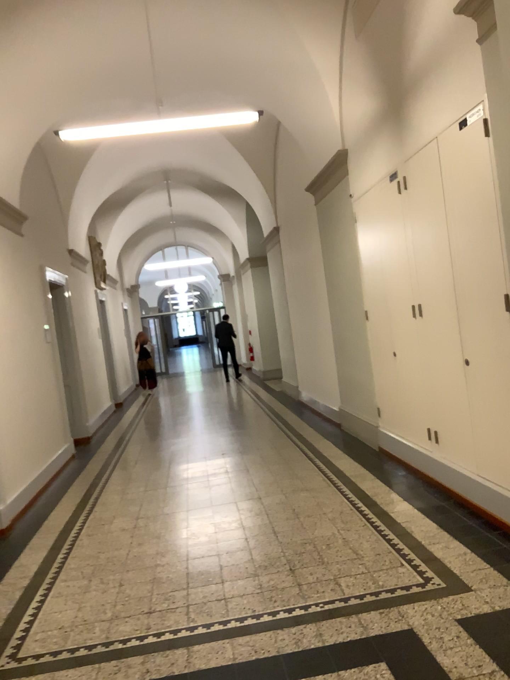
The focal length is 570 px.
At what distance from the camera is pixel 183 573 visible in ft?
11.2

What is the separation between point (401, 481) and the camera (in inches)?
182

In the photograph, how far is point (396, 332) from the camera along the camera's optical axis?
4.95 m

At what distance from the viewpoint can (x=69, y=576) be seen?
11.7ft

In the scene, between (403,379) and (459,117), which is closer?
(459,117)

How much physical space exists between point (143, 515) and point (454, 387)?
259 cm

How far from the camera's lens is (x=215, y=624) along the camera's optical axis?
2.81 meters

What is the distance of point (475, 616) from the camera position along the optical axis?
102 inches

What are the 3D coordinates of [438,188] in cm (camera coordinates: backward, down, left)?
(-380, -99, -121)

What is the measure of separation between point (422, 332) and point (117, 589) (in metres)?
2.78

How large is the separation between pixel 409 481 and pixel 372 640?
2.24 m

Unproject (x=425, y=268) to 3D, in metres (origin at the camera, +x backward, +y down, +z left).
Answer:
(-4.20, -0.51, -1.24)

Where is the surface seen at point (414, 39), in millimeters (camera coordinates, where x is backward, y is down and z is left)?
(-3867, -2010, -1067)

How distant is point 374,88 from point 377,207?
3.15ft

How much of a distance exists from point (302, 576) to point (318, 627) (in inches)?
20.8

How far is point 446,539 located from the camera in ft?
11.2

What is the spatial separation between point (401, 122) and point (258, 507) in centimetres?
311

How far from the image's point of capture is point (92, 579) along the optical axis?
138 inches

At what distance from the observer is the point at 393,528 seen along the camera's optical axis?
369 cm
